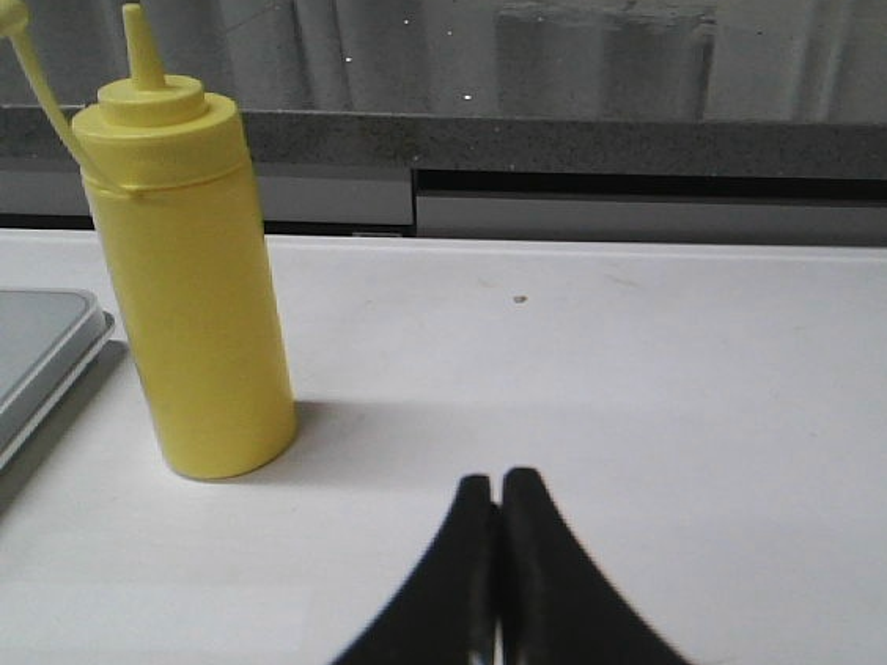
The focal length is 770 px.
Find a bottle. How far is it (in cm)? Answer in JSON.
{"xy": [159, 148], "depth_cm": 27.7}
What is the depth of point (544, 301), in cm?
50.7
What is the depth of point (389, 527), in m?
0.332
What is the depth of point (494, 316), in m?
0.489
